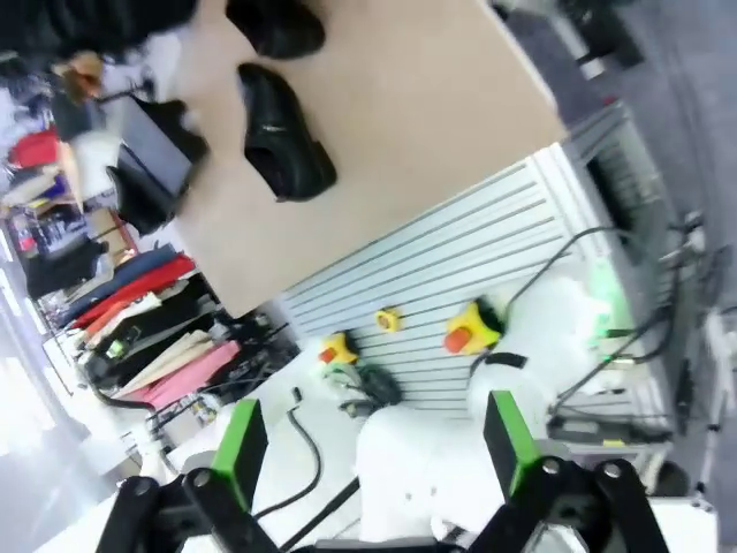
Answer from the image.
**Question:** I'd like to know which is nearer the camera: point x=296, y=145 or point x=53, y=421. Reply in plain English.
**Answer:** Point x=296, y=145 is in front.

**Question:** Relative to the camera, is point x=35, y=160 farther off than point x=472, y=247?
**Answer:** Yes.

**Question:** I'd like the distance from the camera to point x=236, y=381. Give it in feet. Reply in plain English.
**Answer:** Its depth is about 12.4 ft.

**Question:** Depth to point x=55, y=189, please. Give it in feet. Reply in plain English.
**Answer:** It's roughly 13.2 ft from the lens.

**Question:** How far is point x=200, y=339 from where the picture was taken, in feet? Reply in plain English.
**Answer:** Looks like 6.9 ft.

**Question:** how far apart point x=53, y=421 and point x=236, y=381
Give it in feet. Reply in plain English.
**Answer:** They're about 11.2 ft apart.

